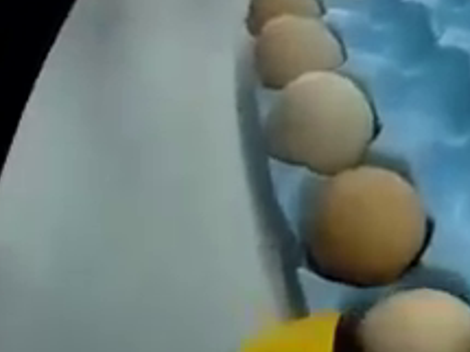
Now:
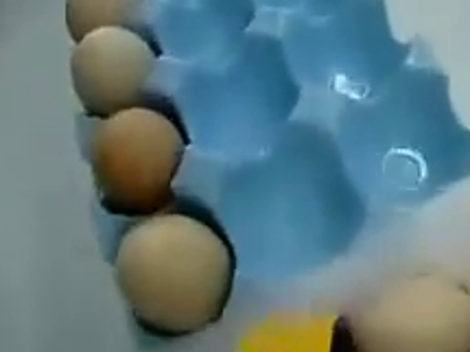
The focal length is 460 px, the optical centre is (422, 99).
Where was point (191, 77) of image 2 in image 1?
[428, 146]
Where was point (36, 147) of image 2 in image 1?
[172, 186]
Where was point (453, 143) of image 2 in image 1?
out of view
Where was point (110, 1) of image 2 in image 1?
[321, 46]
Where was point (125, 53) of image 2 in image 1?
[354, 107]
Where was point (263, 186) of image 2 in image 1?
out of view
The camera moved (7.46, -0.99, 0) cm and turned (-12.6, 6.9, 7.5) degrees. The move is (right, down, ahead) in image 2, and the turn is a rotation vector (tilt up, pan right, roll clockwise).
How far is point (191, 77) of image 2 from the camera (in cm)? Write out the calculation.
In image 1: (428, 146)
Lens distortion: too large to triangulate
Depth ≈ 16.8 cm
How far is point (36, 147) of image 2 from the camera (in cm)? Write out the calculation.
In image 1: (172, 186)
Lens distortion: too large to triangulate
Depth ≈ 18.9 cm
